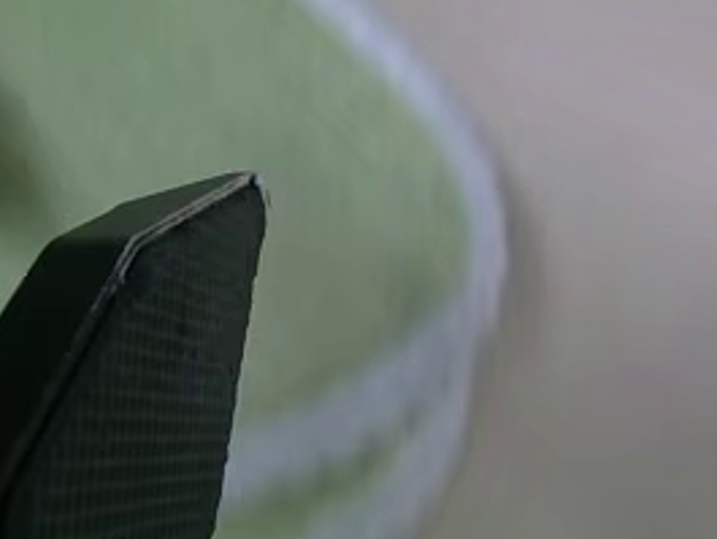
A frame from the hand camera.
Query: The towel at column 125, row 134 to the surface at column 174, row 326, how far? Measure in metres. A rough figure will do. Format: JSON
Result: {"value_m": 0.15}
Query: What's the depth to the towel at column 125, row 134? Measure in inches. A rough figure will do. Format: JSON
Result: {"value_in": 9}
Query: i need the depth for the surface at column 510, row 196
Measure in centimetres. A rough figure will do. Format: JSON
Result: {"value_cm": 24}
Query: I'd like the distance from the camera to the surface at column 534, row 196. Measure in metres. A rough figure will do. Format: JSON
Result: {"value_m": 0.24}
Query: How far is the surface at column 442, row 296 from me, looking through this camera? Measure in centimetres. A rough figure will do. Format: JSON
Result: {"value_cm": 22}
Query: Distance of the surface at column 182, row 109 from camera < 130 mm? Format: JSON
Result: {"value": false}
